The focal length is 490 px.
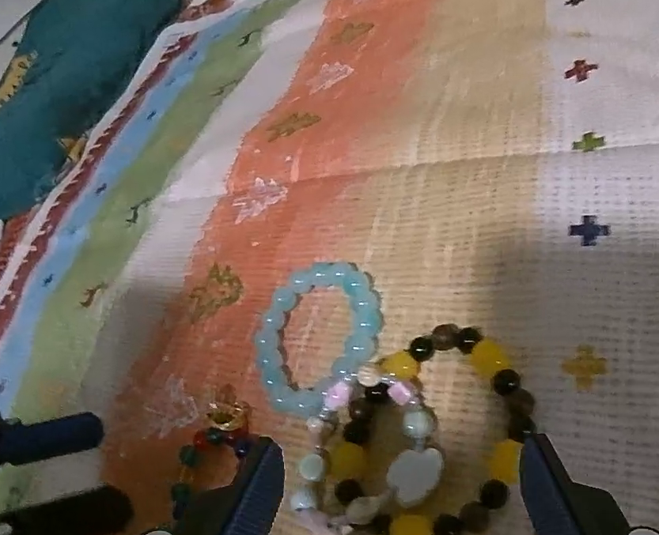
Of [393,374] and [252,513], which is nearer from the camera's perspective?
[252,513]

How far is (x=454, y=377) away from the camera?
17.2 centimetres

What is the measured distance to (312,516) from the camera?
0.531ft

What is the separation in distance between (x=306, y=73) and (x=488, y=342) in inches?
11.77

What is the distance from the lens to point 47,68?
0.741m

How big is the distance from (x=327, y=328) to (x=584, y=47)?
0.740 ft

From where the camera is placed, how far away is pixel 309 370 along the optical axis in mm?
207

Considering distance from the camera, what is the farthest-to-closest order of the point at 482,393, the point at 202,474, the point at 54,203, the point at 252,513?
1. the point at 54,203
2. the point at 202,474
3. the point at 482,393
4. the point at 252,513

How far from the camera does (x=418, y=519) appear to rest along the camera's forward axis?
0.463 ft

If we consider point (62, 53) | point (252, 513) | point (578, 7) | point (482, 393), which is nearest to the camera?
point (252, 513)

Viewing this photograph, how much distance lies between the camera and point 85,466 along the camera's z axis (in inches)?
9.59

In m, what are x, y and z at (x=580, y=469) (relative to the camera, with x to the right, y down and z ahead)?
(0.078, 0.063, 0.129)

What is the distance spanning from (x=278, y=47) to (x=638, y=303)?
0.424m

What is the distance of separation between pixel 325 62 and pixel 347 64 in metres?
0.029

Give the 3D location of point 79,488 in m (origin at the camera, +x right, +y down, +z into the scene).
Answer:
(-0.152, 0.121, 0.237)

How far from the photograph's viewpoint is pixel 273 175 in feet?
1.020

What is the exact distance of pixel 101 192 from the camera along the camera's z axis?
0.480 meters

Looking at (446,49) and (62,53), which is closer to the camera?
(446,49)

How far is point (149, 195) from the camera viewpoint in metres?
0.396

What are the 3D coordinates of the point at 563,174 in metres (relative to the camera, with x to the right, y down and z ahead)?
(0.102, -0.044, 0.197)

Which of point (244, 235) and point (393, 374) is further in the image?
point (244, 235)

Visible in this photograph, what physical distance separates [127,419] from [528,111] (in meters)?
0.274

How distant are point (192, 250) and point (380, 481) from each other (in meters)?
0.202
